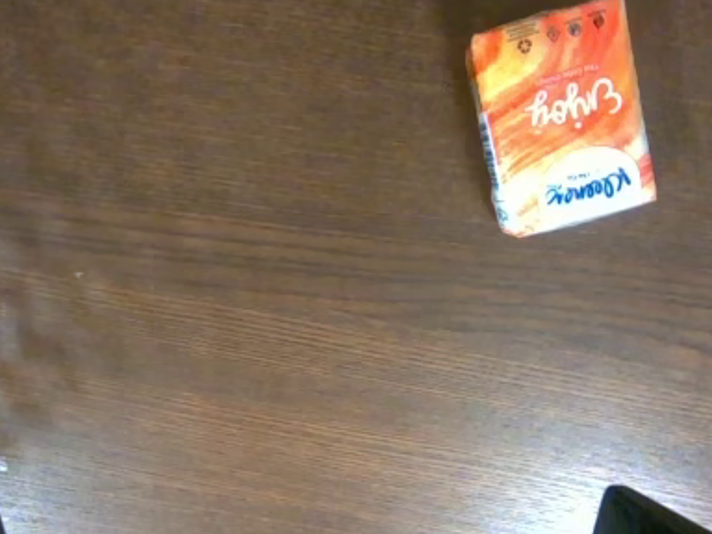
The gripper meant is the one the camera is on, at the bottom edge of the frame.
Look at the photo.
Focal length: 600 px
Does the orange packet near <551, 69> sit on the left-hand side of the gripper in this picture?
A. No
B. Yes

A. No

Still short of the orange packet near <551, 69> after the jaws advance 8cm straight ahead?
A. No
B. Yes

B. Yes

